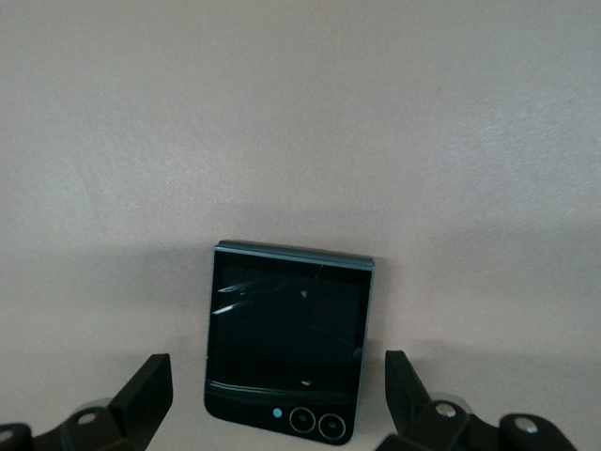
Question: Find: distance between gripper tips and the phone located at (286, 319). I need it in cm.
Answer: 2.3 centimeters.

